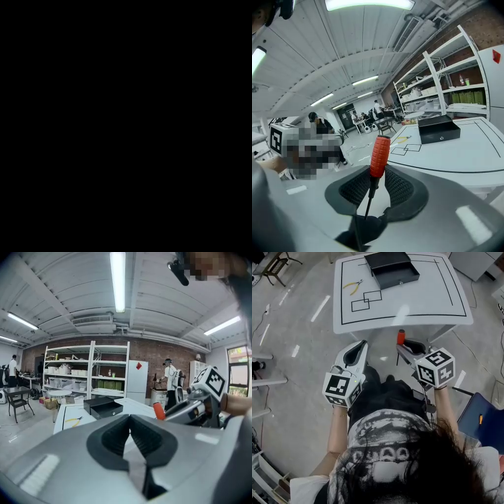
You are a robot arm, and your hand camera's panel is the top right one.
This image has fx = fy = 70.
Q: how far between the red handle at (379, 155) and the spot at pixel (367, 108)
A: 5.940 meters
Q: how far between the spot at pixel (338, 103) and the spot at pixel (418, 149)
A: 6.420 meters
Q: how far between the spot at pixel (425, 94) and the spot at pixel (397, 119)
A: 2.249 meters
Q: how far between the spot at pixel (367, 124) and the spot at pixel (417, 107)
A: 3.437 meters
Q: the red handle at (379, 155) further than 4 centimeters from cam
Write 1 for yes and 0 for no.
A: 1
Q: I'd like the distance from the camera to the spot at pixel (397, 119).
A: 3.989 meters
